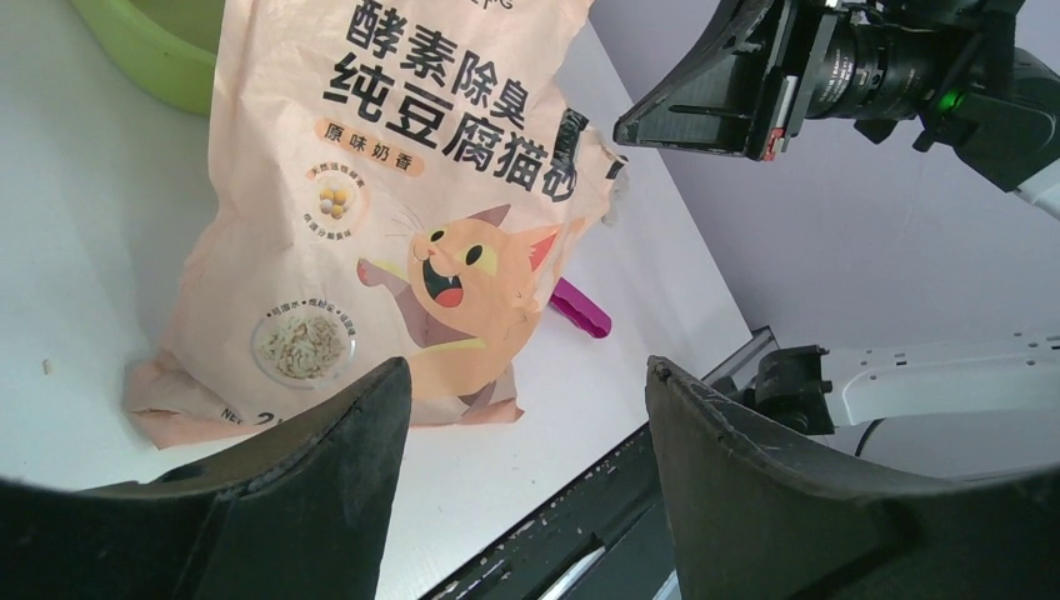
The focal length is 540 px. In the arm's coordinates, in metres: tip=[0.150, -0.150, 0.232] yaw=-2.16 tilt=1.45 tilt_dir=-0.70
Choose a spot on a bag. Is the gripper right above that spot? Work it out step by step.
Bag: pixel (414, 171)
Where the gripper would land: (264, 491)
Offset right in the picture ≈ 0.000 m
Offset up in the picture ≈ 0.140 m
Picture right, in the arm's axes = (cos(yaw), sin(yaw)) = (cos(-2.16), sin(-2.16)) = (-0.556, -0.831)
Picture up, in the arm's axes = (-sin(yaw), cos(yaw)) = (0.831, -0.556)
Move = offset right × picture right + offset up × picture up = 0.000 × (-0.556, -0.831) + 0.140 × (0.831, -0.556) = (0.116, -0.078) m
New position = tip + move = (0.150, -0.150) + (0.116, -0.078) = (0.266, -0.228) m
Distance to move = √(0.116² + (-0.078)²) = 0.140 m
Lined up (within 0.02 m)? 0.140 ≥ 0.02, so no
